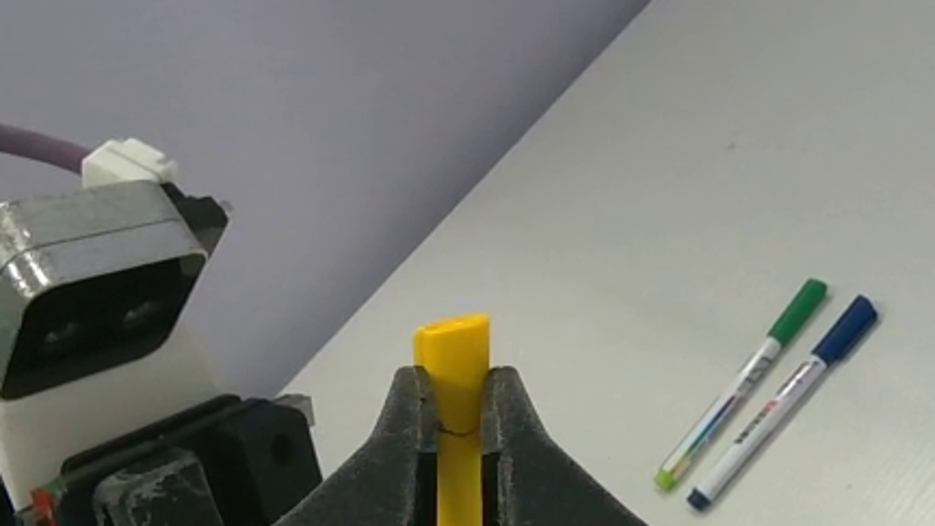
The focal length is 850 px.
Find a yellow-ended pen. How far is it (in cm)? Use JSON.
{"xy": [451, 347], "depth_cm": 13.9}
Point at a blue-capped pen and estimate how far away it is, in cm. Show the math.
Position in the image: (847, 332)
Edge pixels: (695, 509), (871, 304)
Span in pixels = sqrt((871 - 695)^2 + (509 - 304)^2) = 270 px
Actual span ≈ 13.9 cm
Depth = focal length * actual span / span in pixels = 850 * 13.9 / 270 = 43.8 cm
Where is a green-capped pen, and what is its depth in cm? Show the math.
Position in the image: (812, 293)
Edge pixels: (659, 489), (822, 281)
Span in pixels = sqrt((822 - 659)^2 + (489 - 281)^2) = 264 px
Actual span ≈ 14.5 cm
Depth = focal length * actual span / span in pixels = 850 * 14.5 / 264 = 46.7 cm
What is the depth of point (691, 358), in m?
0.495
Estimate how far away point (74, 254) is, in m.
0.167
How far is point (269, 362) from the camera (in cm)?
78.1
